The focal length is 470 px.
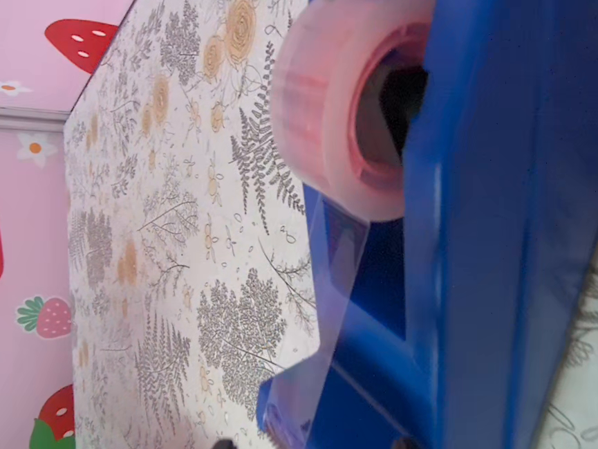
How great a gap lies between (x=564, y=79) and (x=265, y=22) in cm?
20.6

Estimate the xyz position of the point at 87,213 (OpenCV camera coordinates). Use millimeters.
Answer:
(-300, -16, 673)

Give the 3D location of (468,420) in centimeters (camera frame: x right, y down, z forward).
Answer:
(4.2, 4.5, 11.6)

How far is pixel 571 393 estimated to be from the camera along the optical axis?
0.433ft

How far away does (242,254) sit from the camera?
0.968 feet

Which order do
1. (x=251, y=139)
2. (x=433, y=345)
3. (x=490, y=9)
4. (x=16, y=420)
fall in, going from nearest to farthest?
(x=490, y=9), (x=433, y=345), (x=251, y=139), (x=16, y=420)

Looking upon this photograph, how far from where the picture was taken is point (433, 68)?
0.08m

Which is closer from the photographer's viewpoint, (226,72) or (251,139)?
(251,139)

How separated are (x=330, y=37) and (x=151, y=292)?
1.295ft

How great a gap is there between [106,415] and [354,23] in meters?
0.62

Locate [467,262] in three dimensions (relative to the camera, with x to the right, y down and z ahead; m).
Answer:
(0.035, 0.007, 0.095)

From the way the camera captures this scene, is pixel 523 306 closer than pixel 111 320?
Yes

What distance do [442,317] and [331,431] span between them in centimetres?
4.7

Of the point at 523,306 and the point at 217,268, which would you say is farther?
the point at 217,268

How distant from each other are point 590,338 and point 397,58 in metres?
0.09

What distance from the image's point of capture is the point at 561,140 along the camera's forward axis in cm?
9.4

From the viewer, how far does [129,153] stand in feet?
1.62

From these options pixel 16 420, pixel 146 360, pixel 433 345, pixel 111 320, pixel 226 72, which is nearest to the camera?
pixel 433 345

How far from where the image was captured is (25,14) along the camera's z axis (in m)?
0.55

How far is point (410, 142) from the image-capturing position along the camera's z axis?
0.09m

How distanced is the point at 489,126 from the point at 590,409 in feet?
0.30

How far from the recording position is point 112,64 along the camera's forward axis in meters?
0.54

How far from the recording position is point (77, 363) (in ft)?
2.48
